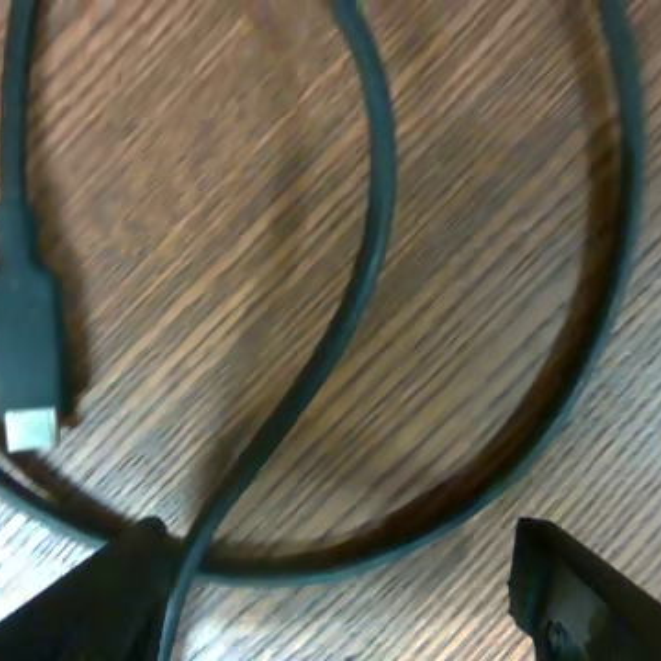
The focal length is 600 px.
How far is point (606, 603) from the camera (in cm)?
6.6
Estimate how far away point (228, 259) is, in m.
0.10
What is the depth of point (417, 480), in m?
0.11
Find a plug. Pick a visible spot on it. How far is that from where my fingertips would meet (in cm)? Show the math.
Where the fingertips would meet: pixel (349, 547), depth ≈ 9.5 cm
Plug: pixel (22, 336), depth ≈ 10.1 cm
Ahead = object depth − fingertip depth = 10.1 − 9.5 = 0.6 cm
Right of the fingertips ≈ -5.6 cm
Down from the fingertips ≈ -3.3 cm
Total distance = √(ahead² + right² + down²) = √(0.6² + (-5.6)² + (-3.3)²) = 6.5 cm
